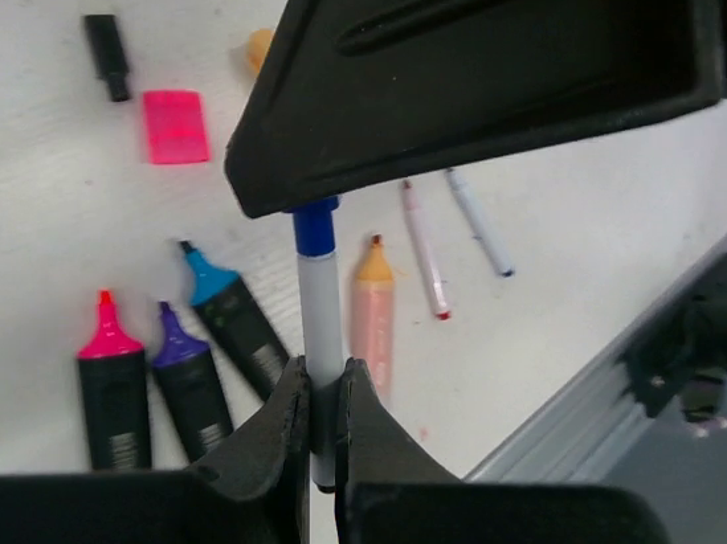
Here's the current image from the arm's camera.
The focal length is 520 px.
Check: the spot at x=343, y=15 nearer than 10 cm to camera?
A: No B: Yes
B
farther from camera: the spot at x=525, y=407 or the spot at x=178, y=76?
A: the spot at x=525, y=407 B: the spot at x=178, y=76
A
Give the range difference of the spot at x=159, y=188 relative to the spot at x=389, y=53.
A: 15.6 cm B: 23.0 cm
A
